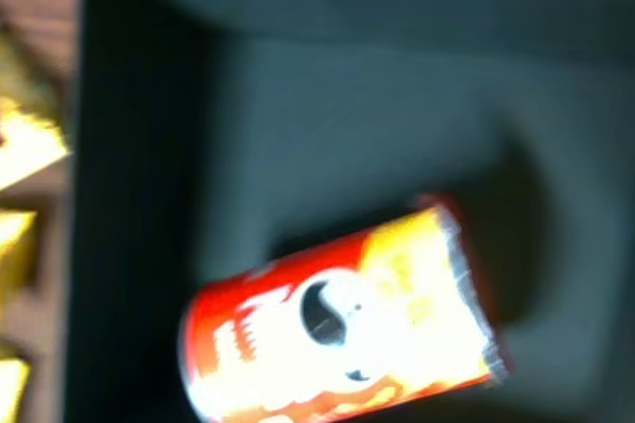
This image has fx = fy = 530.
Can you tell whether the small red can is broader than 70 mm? No
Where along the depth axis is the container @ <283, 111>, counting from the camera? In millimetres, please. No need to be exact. 237
